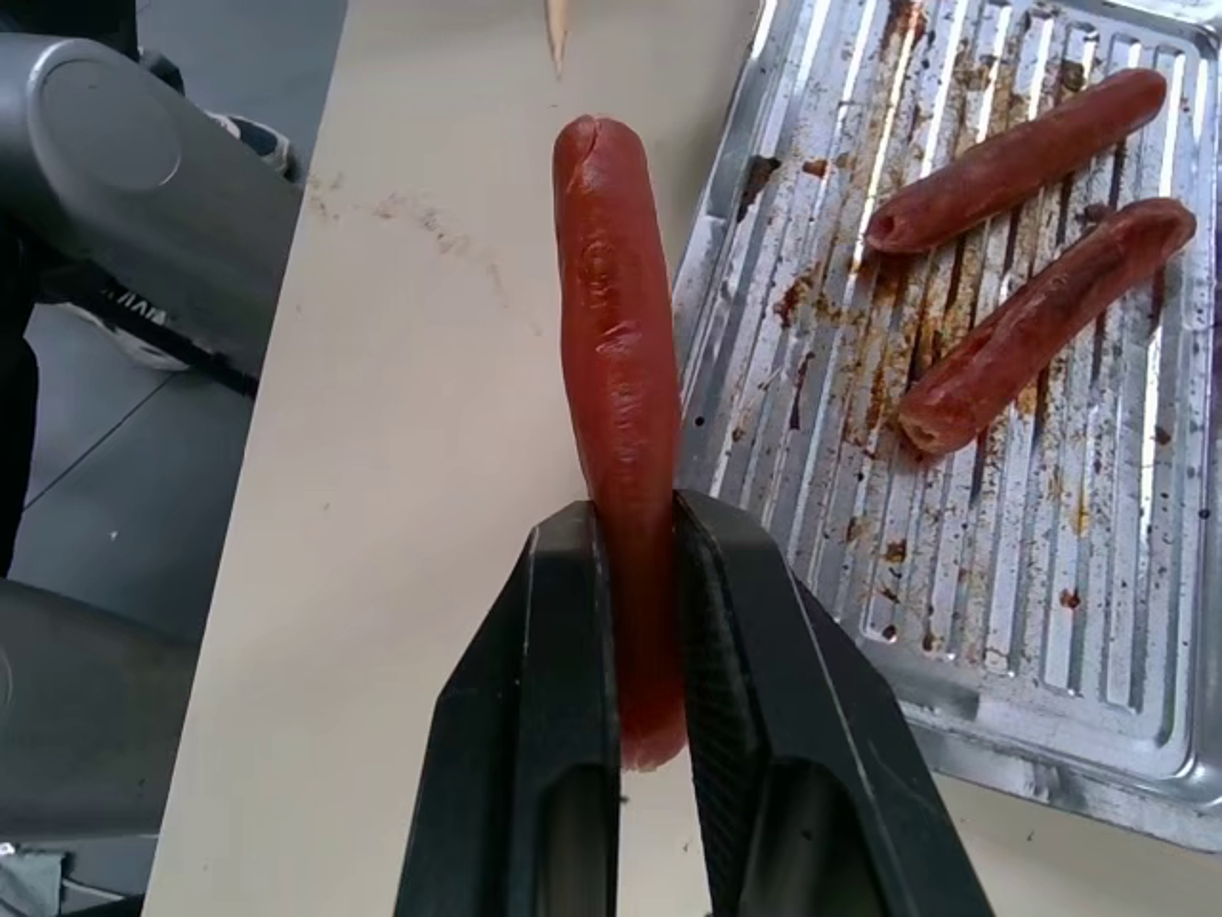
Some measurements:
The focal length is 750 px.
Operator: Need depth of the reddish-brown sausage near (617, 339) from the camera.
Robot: 92 mm
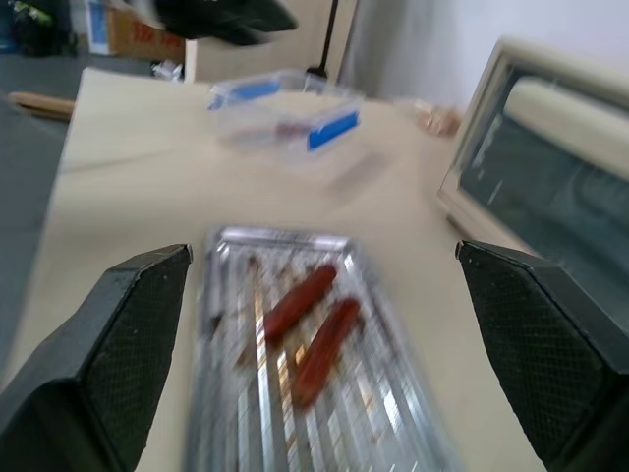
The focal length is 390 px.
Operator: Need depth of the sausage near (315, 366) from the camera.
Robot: 233 mm
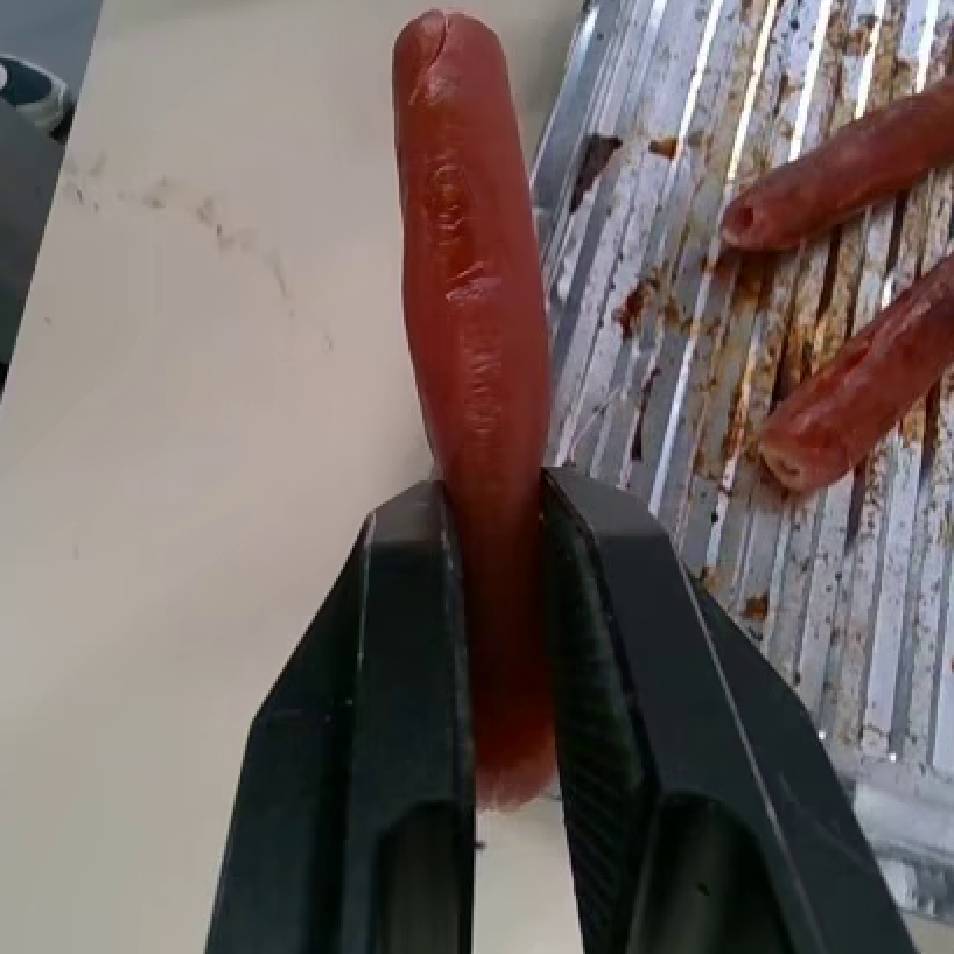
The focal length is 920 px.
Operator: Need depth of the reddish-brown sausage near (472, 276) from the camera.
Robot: 92 mm
